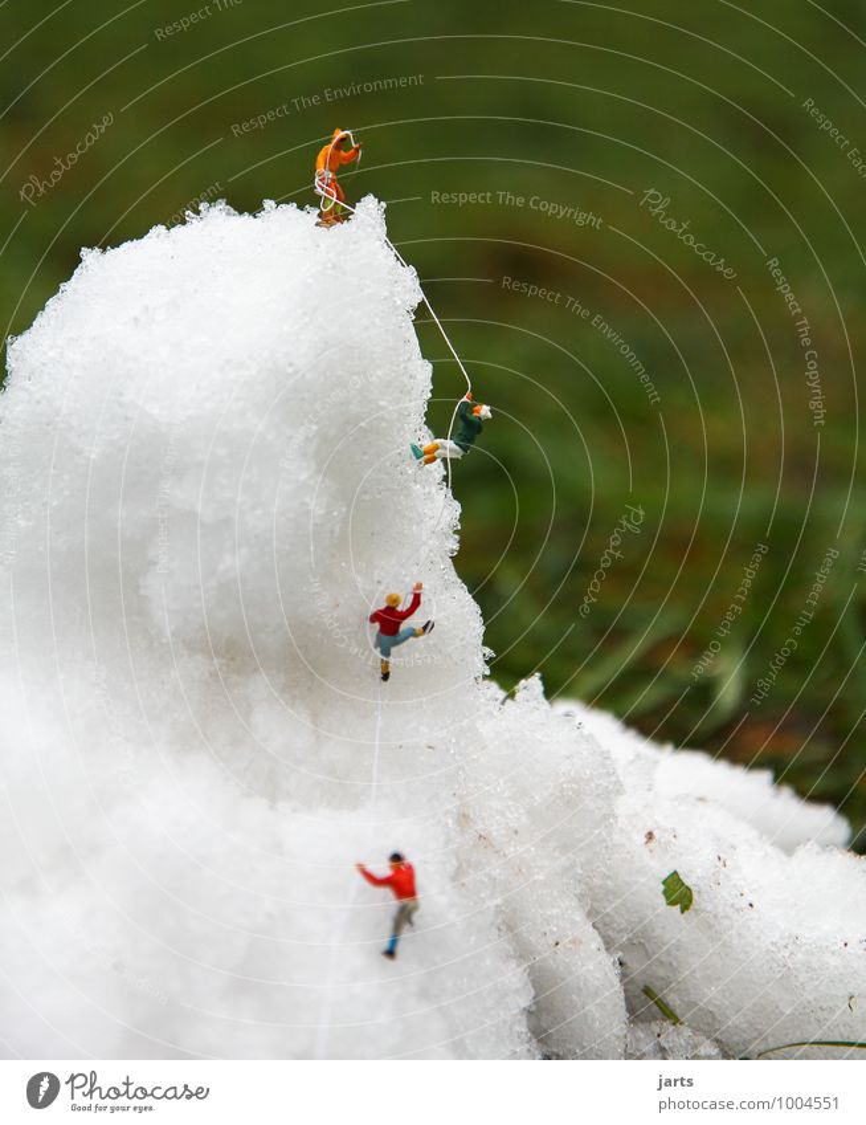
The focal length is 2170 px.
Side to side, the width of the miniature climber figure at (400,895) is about 10 millimeters.
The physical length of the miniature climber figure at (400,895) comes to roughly 19 millimeters.
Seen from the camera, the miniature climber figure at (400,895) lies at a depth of 394 millimeters.
